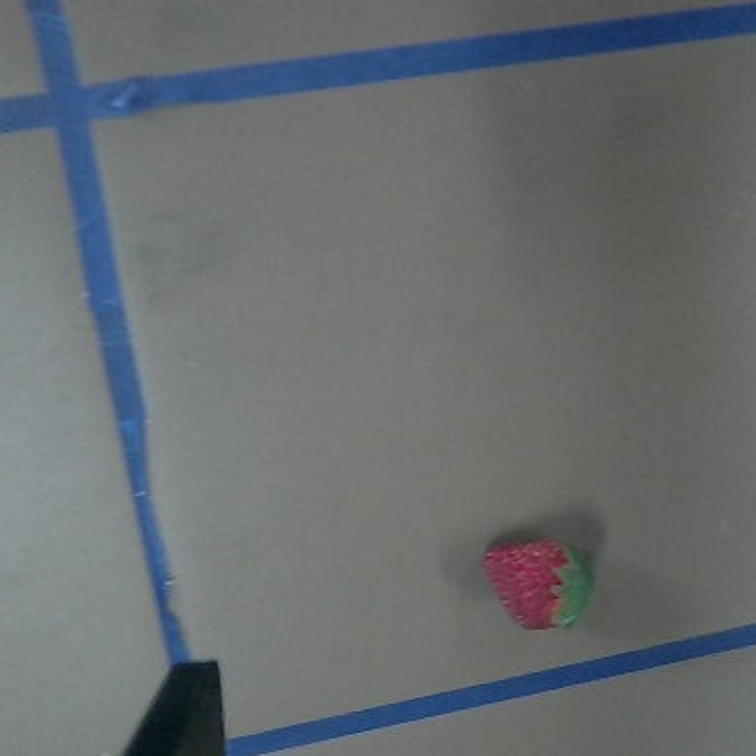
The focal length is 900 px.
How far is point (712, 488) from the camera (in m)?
0.345
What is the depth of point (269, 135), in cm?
28.2
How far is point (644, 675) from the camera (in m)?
0.363
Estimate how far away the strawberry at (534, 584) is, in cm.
31.8
